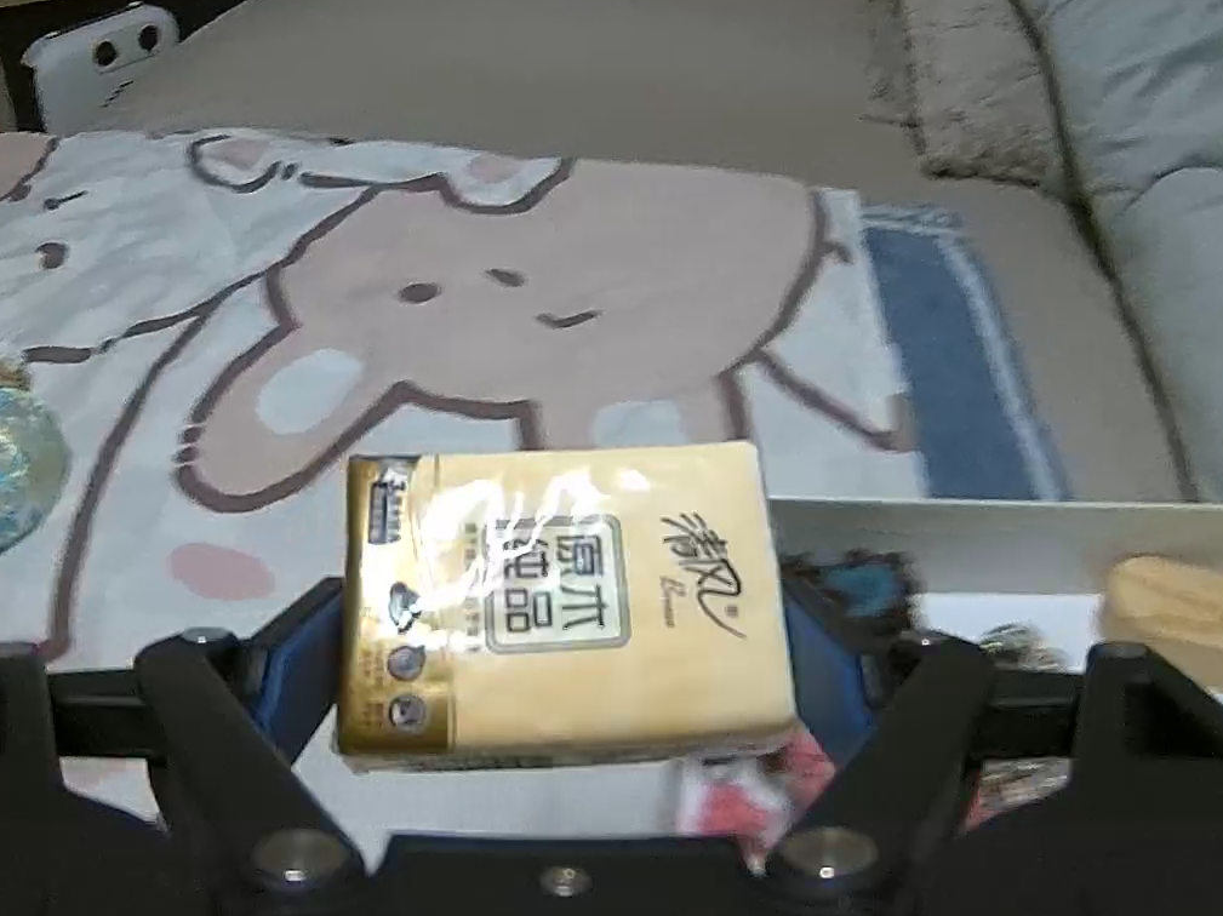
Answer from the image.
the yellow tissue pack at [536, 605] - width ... 0.06 m
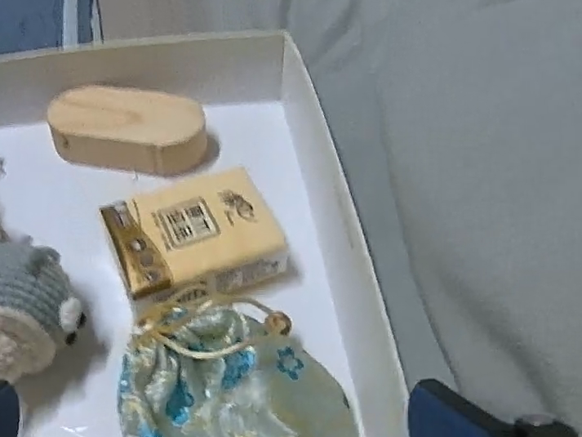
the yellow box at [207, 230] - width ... 0.07 m
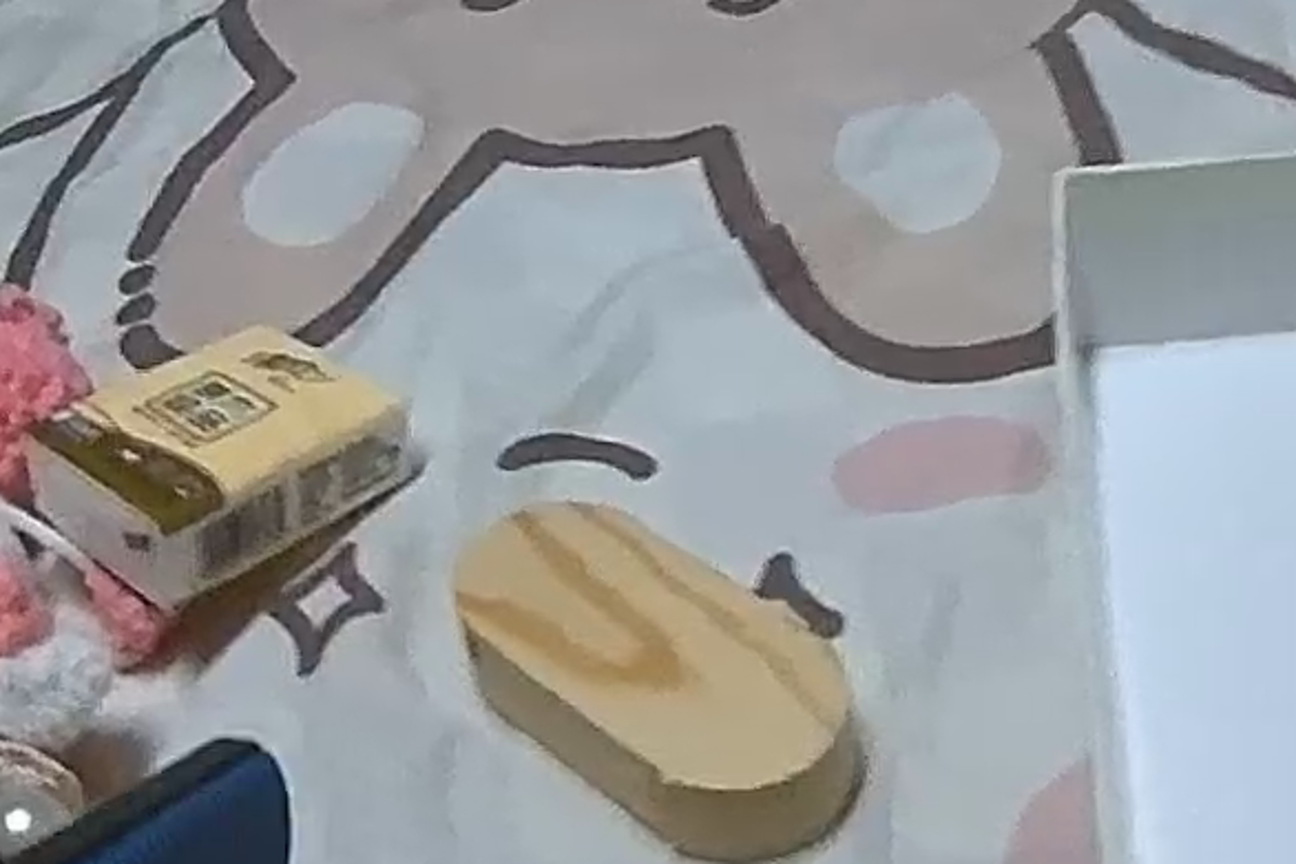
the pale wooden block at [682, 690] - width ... 0.05 m
